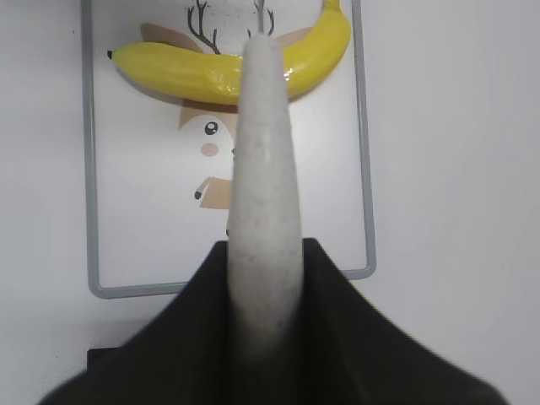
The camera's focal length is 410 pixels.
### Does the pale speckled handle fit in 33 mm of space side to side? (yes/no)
yes

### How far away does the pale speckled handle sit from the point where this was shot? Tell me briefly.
Looks like 101 mm.

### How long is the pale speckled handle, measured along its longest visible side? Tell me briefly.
Around 84 mm long.

